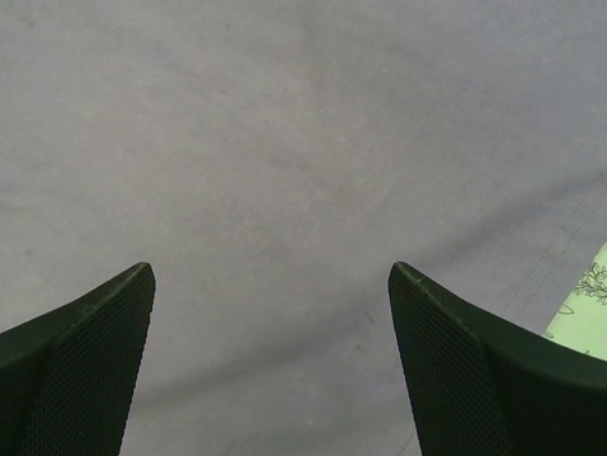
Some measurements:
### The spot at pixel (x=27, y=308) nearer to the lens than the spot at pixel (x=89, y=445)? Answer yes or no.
no

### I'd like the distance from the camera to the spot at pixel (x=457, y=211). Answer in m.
around 0.243 m

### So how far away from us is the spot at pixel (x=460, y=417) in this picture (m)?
around 0.096 m

